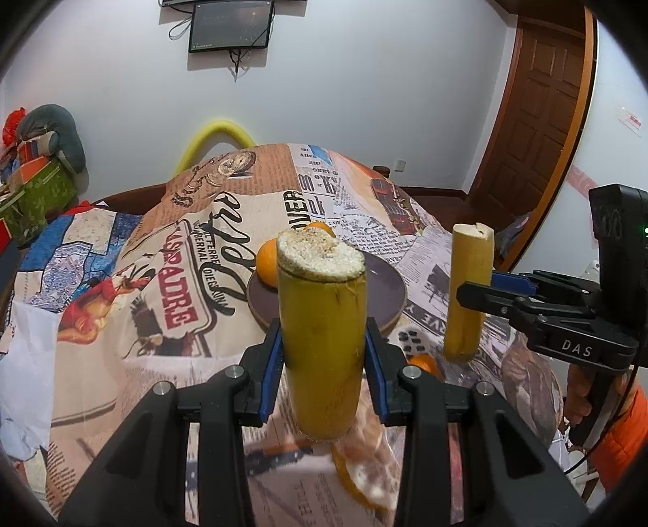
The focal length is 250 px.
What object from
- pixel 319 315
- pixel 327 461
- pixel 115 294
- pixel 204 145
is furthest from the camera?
pixel 204 145

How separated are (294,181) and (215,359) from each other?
0.398 meters

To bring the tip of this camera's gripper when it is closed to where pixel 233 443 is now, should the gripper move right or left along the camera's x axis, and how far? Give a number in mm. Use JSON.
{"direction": "left", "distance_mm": 22}

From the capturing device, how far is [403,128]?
1.502 metres

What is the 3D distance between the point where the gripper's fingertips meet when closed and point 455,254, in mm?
105

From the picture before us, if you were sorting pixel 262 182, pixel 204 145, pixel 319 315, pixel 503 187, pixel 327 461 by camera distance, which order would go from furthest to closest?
pixel 503 187 → pixel 204 145 → pixel 262 182 → pixel 327 461 → pixel 319 315

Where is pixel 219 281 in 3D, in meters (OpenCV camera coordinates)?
(-0.136, 0.026, 0.302)

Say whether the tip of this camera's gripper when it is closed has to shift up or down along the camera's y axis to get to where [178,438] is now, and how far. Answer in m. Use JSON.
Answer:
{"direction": "down", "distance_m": 0.017}

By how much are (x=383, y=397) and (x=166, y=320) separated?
250 mm

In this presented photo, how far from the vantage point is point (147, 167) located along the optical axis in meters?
1.083

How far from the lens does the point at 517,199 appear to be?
1.539m

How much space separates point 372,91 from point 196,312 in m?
1.551

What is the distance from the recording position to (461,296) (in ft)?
0.504

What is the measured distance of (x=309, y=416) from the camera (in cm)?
9.9

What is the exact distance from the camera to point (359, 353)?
9.5 centimetres

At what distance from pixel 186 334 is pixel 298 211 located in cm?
29.4

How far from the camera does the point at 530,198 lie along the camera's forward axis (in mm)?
1412

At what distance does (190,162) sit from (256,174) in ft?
3.175

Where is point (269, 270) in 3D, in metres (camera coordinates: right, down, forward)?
(-0.065, 0.010, 0.288)

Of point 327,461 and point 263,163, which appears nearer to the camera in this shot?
point 327,461

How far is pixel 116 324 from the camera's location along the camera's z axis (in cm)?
20.8

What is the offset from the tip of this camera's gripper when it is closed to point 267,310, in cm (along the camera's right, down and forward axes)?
(-6.3, 1.9, 13.6)

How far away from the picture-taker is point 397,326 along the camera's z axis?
10.98 inches

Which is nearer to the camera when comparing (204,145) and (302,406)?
(302,406)

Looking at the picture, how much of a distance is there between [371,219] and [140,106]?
133.4 cm

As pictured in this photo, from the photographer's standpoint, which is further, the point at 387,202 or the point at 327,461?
the point at 387,202

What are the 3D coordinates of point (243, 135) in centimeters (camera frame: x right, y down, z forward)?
(-44.8, -69.8, 119.7)
